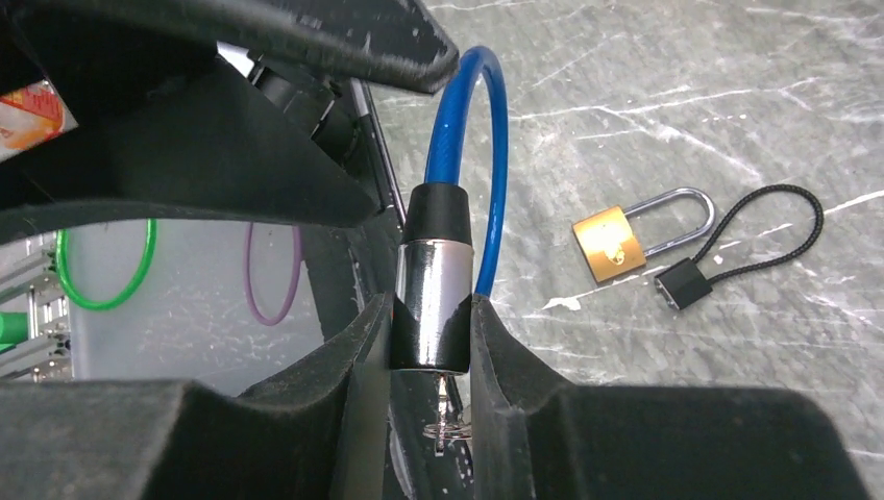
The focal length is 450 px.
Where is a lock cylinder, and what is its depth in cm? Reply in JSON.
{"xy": [434, 271], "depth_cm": 13.5}
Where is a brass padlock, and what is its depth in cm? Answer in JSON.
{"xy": [609, 244], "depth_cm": 39.5}
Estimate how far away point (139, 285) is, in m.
0.580
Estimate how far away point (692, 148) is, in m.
0.400
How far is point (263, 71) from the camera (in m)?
0.374
